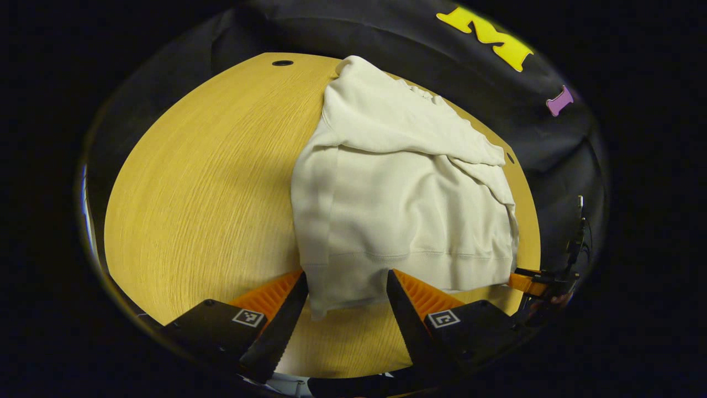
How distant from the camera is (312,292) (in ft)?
0.419

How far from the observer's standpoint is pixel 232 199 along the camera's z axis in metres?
0.143

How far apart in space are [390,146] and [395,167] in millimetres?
31

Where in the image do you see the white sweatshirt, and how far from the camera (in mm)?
[397,199], 181 mm

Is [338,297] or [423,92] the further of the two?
[423,92]

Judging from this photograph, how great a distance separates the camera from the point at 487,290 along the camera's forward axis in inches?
7.27

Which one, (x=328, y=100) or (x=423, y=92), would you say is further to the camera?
(x=423, y=92)

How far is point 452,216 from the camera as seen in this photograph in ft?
0.631

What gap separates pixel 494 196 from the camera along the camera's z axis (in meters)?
0.252

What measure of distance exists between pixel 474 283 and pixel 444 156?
0.209 metres

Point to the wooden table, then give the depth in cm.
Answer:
(204, 182), 13.8 cm

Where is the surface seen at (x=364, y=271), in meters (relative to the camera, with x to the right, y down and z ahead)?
(0.012, 0.069, 0.148)

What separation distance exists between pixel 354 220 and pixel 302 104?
0.682 feet

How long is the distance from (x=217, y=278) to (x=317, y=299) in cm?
9.6

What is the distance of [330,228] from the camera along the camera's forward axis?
0.511 feet

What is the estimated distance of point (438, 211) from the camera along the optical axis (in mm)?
191

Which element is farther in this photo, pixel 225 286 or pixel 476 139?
pixel 476 139

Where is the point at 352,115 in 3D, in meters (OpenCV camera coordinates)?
(0.001, -0.135, 0.213)

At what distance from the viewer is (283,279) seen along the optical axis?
11.7 centimetres
